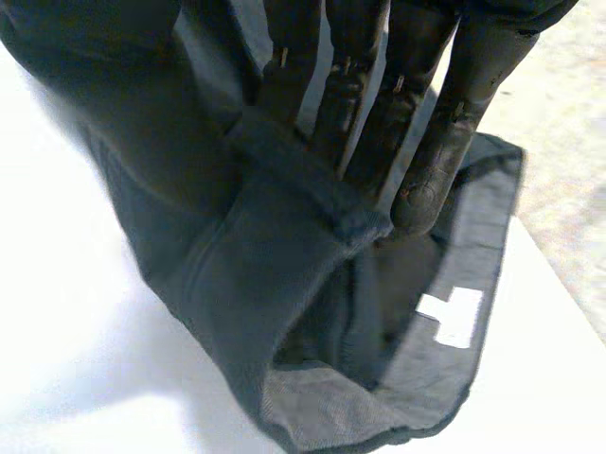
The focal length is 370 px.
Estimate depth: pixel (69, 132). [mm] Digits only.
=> 319
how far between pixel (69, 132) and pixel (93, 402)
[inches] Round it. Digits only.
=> 9
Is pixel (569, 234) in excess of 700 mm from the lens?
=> No
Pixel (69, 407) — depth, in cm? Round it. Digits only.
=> 24
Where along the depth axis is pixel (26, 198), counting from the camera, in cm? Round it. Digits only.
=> 28
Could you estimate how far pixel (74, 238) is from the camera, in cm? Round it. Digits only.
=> 28
